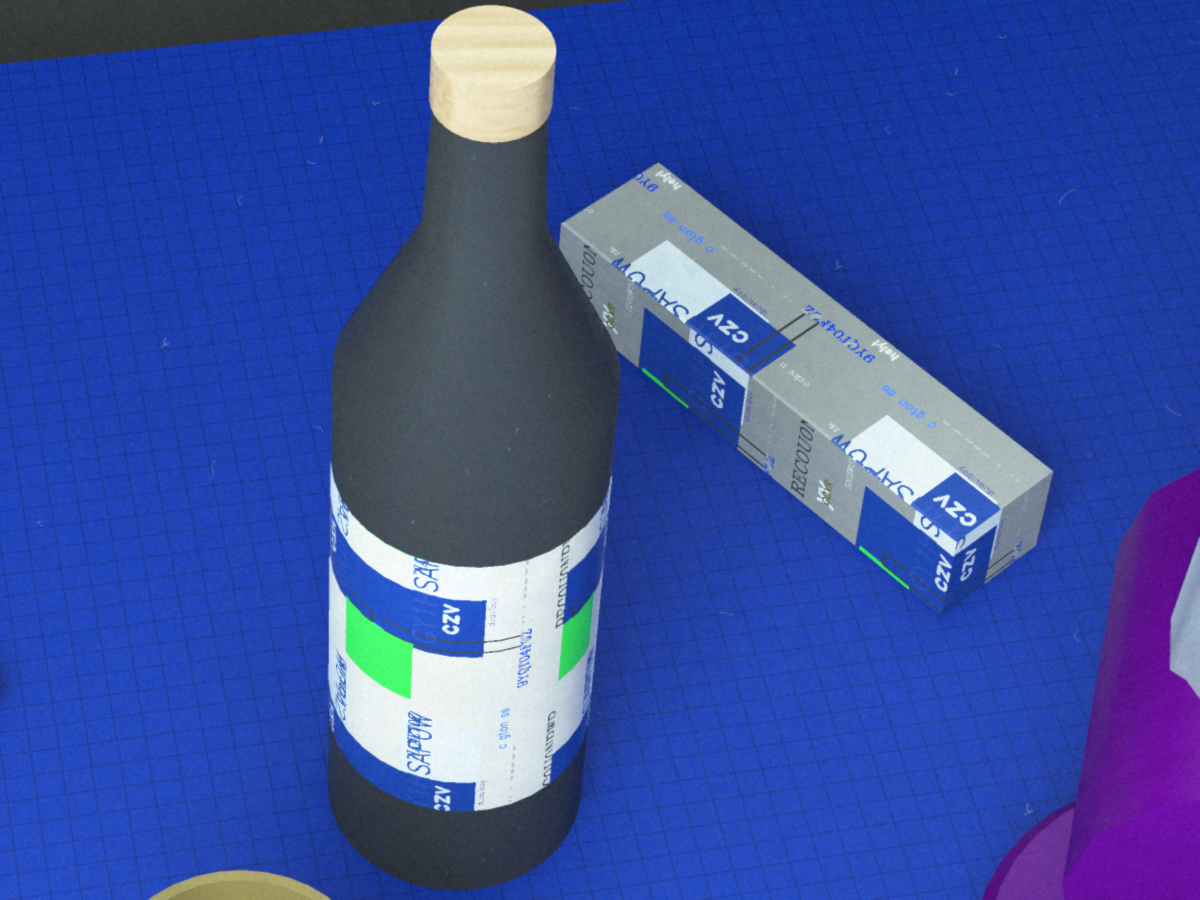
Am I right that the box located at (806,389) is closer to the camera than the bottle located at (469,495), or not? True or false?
false
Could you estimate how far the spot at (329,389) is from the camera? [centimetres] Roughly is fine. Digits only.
123
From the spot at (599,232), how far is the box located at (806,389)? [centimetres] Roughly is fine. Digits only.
9
